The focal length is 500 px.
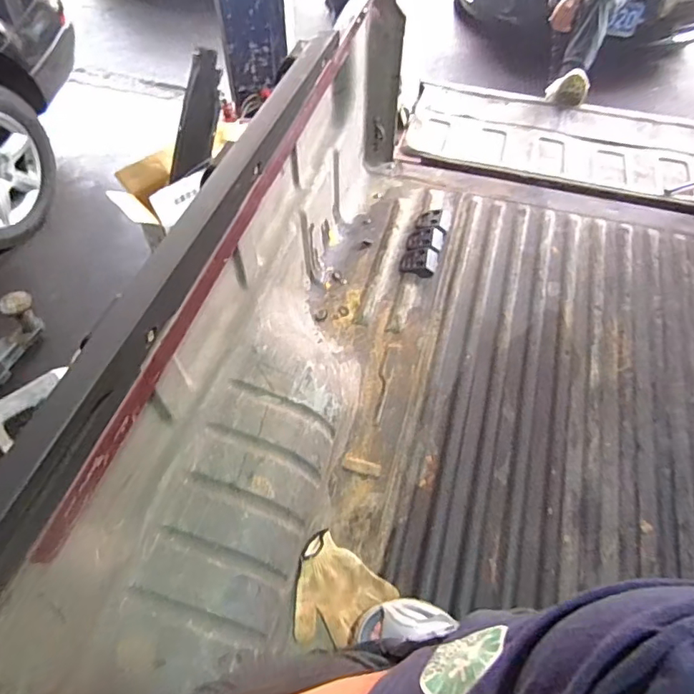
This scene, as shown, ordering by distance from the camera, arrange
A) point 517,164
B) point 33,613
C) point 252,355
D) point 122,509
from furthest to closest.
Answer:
1. point 517,164
2. point 252,355
3. point 122,509
4. point 33,613

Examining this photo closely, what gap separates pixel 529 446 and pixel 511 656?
3.023 ft

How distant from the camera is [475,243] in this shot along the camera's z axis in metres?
1.444

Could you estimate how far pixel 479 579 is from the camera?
3.116 ft

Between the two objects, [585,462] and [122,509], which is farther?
[585,462]

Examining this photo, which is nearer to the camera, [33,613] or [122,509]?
[33,613]

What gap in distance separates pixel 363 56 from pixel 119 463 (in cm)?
114.5

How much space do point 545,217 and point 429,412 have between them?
76.4 centimetres

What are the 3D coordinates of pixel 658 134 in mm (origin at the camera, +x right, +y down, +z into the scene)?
(1134, -774, 1830)

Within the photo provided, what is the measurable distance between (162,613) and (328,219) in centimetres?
97.6

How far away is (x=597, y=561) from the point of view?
0.972m

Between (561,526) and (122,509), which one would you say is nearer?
(122,509)

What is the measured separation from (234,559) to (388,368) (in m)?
0.574

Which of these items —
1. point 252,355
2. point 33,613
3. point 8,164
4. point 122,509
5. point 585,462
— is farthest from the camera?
point 8,164

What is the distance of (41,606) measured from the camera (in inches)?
21.91

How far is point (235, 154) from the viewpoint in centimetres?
73.9

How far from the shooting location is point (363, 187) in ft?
5.066

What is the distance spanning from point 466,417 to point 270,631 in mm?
584

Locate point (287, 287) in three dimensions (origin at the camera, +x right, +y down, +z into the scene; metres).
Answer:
(-0.136, -0.135, 1.148)

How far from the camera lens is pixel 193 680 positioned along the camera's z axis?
2.254 feet

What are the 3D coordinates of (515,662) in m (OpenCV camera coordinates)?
(0.078, 0.146, 0.233)

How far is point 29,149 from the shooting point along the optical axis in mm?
2389

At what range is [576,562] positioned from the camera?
97.0 centimetres
